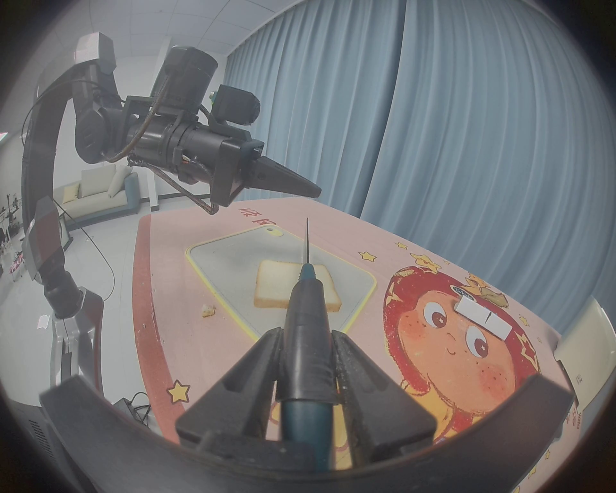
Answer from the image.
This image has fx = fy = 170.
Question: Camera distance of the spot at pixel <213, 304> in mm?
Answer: 161

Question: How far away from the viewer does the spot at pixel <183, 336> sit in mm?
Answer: 119

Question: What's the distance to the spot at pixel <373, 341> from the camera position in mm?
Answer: 155

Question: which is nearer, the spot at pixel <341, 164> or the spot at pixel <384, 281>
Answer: spot at pixel <384, 281>

